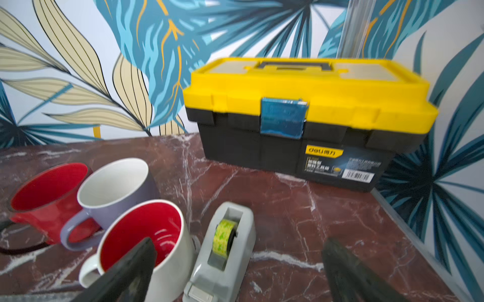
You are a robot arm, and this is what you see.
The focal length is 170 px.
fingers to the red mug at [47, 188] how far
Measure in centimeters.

34.5 cm

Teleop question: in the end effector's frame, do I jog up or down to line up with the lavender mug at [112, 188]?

down

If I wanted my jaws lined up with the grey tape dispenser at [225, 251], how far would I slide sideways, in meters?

left: 0.015 m

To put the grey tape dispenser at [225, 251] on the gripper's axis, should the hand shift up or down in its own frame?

down

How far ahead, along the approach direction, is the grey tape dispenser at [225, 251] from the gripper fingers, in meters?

0.062 m

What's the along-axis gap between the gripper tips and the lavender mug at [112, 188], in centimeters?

14.8 cm

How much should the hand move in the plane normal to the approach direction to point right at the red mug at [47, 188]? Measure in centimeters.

left: 30.0 cm, down: 8.3 cm

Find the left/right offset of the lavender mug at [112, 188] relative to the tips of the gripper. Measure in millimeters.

left: 198 mm

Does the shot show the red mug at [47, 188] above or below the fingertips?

above

